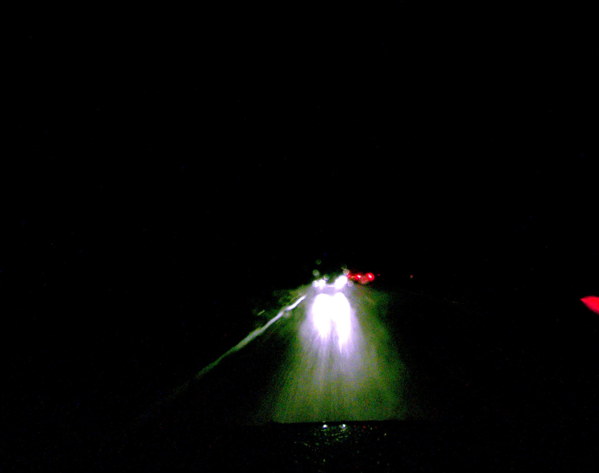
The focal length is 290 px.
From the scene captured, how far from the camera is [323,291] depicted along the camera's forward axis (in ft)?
79.6

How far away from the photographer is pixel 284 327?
9089 millimetres

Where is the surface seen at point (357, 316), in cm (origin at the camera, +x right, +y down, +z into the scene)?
(217, 296, 1053)

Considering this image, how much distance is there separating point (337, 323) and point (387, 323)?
5.18 ft

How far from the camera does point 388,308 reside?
12155 millimetres

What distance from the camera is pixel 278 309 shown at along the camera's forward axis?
40.9 ft

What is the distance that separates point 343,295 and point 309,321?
35.1 ft

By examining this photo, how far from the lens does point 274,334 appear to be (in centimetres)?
816

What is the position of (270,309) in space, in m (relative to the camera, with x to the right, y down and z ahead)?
(-1.18, 3.03, 12.15)

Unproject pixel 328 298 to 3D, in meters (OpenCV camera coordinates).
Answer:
(1.91, 3.96, 18.49)

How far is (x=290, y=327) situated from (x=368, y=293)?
13496 millimetres

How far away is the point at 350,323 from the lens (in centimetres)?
907

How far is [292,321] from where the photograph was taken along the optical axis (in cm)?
1025

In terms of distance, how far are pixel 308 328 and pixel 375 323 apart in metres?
2.12

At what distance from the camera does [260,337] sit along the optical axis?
25.8 feet

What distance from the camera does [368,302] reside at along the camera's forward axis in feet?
48.9
